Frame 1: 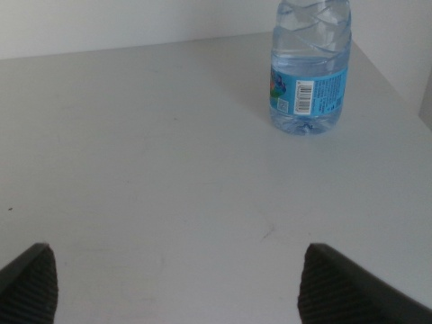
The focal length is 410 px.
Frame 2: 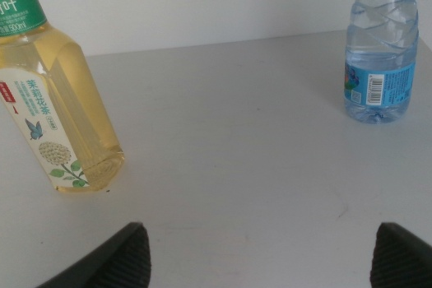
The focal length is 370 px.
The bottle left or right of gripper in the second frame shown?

left

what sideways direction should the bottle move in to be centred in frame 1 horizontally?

left

